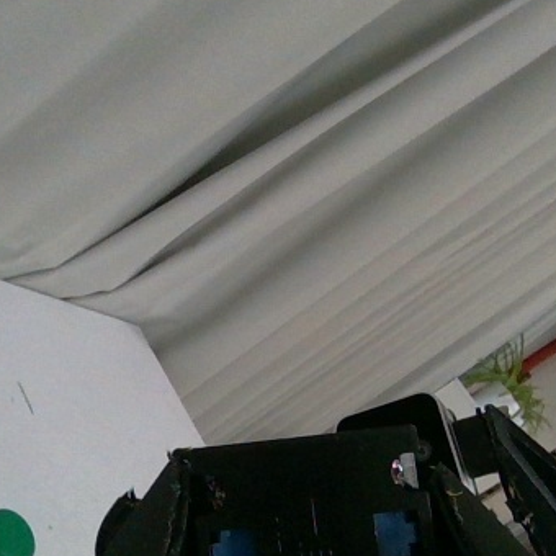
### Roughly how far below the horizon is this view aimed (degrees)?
7

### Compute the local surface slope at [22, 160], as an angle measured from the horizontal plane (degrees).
88

